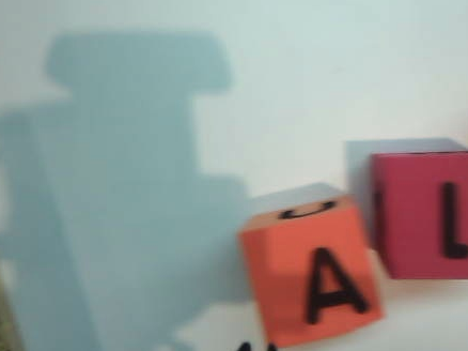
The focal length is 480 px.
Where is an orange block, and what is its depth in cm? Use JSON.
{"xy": [306, 253], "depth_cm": 19.6}
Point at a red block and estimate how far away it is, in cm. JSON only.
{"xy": [442, 202], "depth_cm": 19.3}
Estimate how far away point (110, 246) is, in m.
0.25
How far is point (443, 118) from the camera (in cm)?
24.0
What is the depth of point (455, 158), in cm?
19.1
